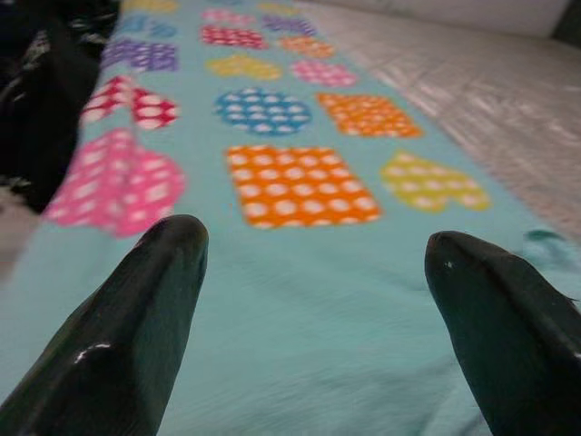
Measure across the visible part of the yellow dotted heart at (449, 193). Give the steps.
Physical size ≈ 12.4 cm
Opposite edges: (382, 169), (486, 207)
Size in pixels = √((486 - 382)² + (207 - 169)²) = 111 px
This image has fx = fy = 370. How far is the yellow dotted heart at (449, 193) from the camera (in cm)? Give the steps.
Distance = focal length × physical size / size in pixels = 370 × 12.4 / 111 = 41.3 cm
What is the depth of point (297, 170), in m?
0.406
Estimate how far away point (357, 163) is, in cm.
44.2
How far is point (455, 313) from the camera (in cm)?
8.6
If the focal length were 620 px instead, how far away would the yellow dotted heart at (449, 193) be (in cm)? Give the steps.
Distance = focal length × physical size / size in pixels = 620 × 12.4 / 111 = 69.3 cm
